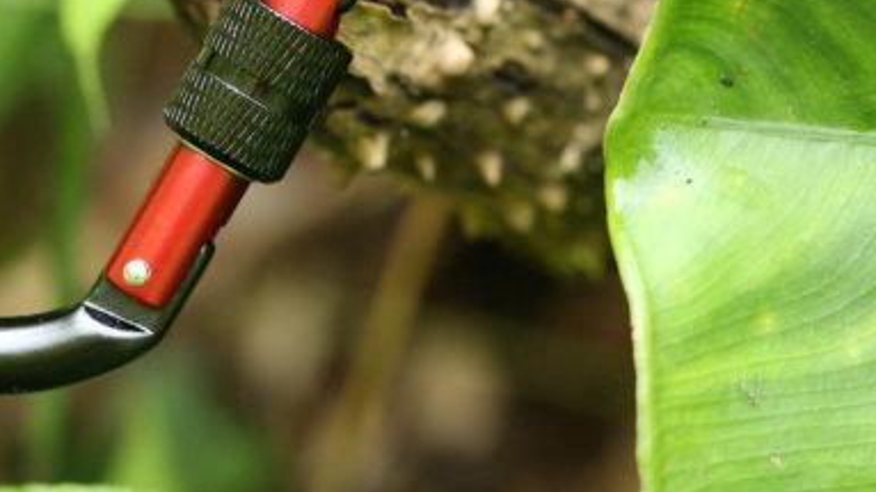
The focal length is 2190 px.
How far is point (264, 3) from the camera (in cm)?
21.7
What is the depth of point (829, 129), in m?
0.217
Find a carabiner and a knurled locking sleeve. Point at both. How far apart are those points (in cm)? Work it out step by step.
Carabiner: pixel (213, 94), depth ≈ 21.8 cm
Knurled locking sleeve: pixel (255, 88), depth ≈ 21.7 cm
Difference in the image plane ≈ 0.4 cm
Depth difference = 21.8 - 21.7 = 0.1 cm
Total distance = sqrt(difference in the image plane^2 + depth difference^2) = sqrt(0.4^2 + 0.1^2) = 0.4 cm
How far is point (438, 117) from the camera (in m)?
0.245
